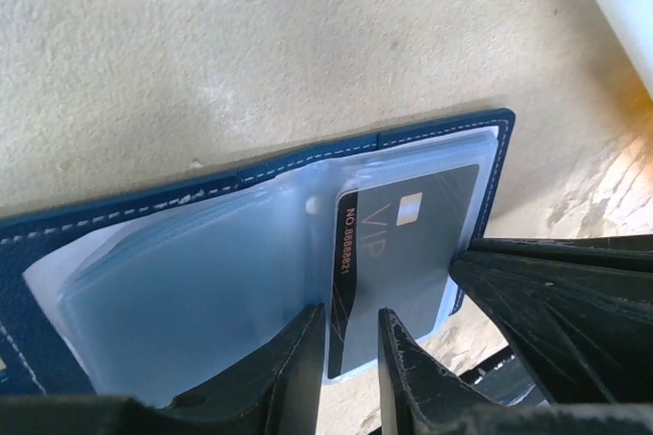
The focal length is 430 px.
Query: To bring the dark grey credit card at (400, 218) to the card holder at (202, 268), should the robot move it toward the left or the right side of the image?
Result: left
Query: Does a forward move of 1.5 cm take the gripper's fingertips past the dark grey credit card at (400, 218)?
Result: No
